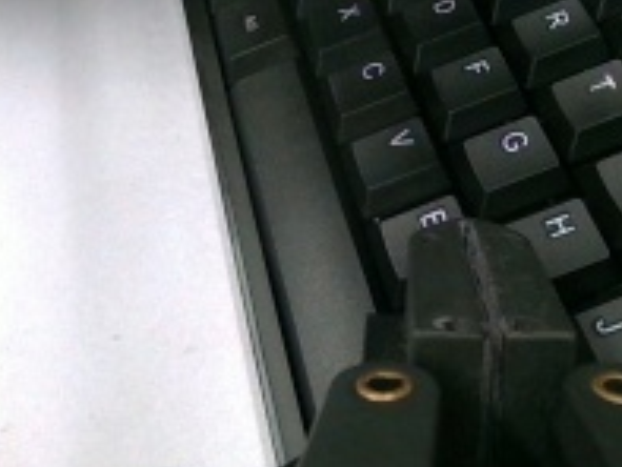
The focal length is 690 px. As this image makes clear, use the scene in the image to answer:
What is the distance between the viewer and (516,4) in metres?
0.138

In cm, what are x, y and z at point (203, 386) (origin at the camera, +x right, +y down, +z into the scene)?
(-2.0, 3.0, 13.8)

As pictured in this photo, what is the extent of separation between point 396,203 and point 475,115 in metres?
0.024

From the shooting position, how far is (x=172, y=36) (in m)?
0.190

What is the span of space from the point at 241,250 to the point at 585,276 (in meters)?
0.064

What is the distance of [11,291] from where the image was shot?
0.538ft

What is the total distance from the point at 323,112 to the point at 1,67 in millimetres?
110

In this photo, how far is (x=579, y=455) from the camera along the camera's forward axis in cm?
5.9

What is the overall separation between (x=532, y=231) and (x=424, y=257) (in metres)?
0.034

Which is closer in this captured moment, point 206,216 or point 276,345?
point 276,345

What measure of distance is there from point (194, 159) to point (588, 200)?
9.2 cm

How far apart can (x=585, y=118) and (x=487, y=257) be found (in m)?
0.051

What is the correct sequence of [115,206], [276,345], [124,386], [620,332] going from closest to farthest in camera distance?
[620,332], [276,345], [124,386], [115,206]

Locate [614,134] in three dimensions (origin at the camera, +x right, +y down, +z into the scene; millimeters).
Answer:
(54, -18, 116)

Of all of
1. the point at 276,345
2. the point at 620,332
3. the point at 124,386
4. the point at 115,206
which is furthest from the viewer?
the point at 115,206

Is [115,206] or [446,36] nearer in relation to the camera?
[446,36]

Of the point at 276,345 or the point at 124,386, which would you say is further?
the point at 124,386

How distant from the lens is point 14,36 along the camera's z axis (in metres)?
0.209

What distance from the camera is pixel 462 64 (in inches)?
5.23

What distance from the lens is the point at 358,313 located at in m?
0.117

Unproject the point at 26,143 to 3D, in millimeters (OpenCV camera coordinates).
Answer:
(-72, -23, 186)

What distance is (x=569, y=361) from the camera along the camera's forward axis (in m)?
0.069

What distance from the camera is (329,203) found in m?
0.129
